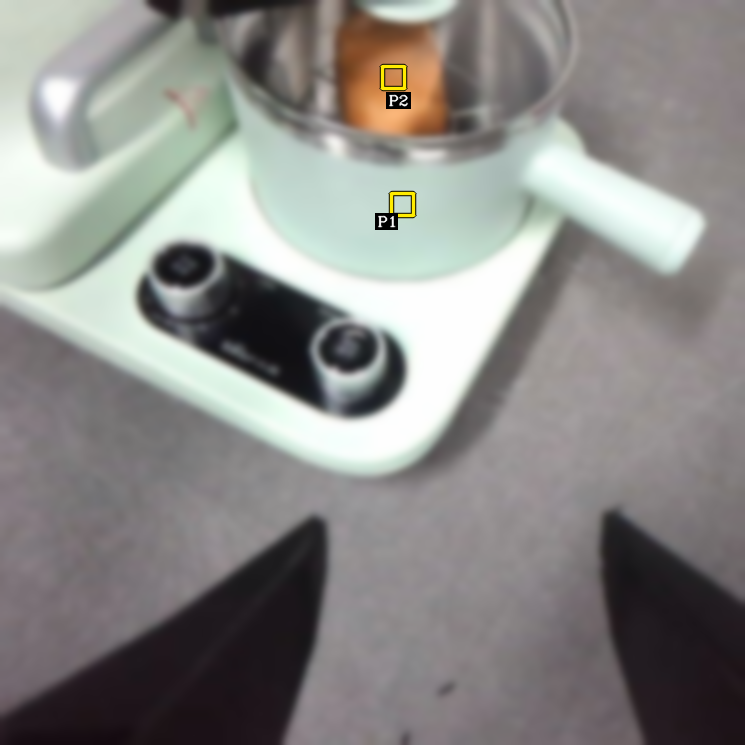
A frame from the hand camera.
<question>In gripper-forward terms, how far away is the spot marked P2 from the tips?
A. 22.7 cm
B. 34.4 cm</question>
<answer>A</answer>
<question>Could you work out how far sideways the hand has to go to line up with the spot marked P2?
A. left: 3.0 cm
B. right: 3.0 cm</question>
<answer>A</answer>
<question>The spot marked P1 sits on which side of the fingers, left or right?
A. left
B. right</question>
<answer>A</answer>
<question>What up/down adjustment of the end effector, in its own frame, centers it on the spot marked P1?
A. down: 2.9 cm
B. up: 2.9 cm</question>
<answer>B</answer>
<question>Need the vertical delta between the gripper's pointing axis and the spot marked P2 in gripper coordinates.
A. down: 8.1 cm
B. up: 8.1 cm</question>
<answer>B</answer>
